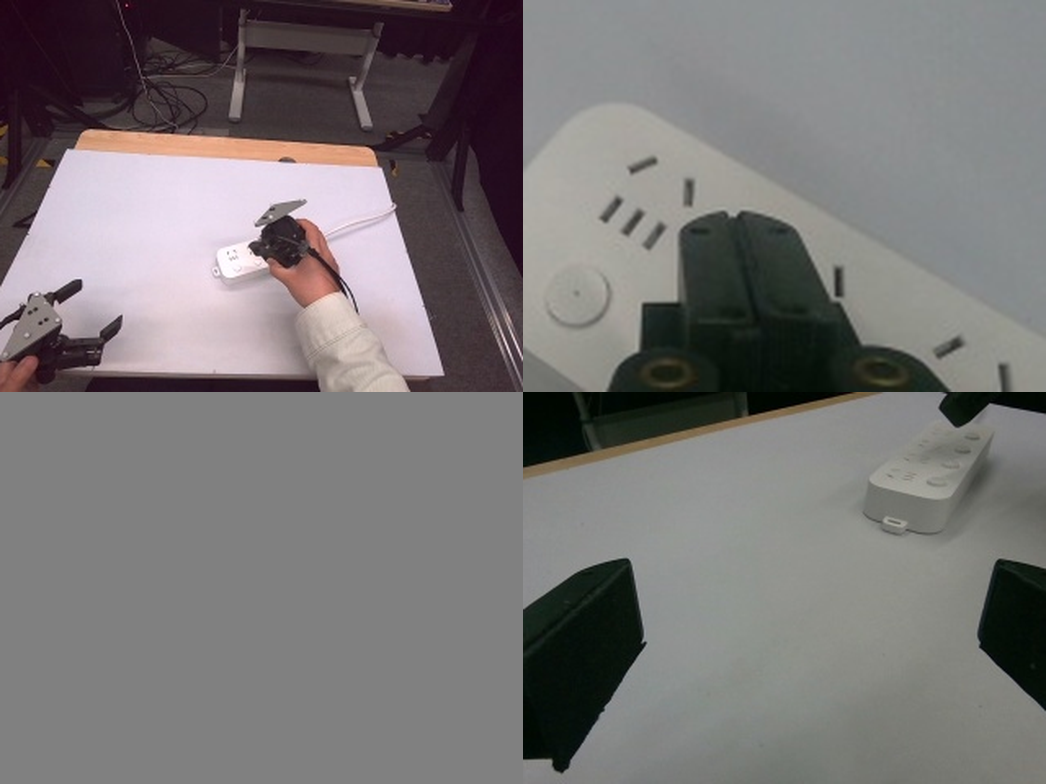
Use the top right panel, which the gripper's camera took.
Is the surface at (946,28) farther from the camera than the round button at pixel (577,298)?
Yes.

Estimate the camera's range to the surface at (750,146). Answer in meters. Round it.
Roughly 0.21 m from the viewpoint.

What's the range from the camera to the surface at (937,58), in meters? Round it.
The surface at (937,58) sits about 0.23 m away.

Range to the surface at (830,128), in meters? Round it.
0.21 m or so.

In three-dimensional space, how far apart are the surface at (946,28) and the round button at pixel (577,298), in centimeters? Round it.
I get 16 cm.

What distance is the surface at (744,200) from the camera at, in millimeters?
About 162 mm.

